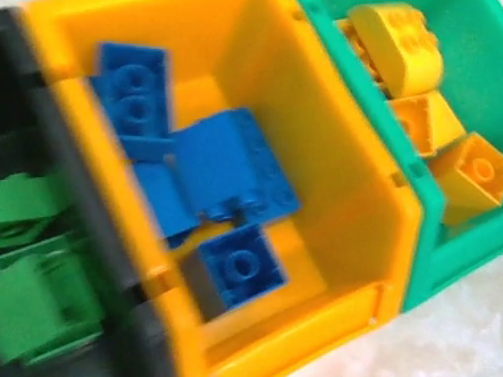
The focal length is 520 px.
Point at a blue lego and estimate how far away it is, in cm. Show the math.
Position in the image: (233, 267)
Edges: (216, 237), (247, 302)
Span in pixels = √((247 − 216)² + (302 − 237)²) = 72 px
True span ≈ 3.2 cm
Depth = focal length × true span / span in pixels = 520 × 3.2 / 72 = 23.1 cm
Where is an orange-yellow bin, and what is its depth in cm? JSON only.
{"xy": [236, 33], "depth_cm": 27.1}
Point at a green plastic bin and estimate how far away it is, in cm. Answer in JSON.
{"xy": [498, 86], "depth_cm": 28.5}
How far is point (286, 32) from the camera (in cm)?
23.8
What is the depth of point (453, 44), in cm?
29.8
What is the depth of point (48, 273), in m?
0.222
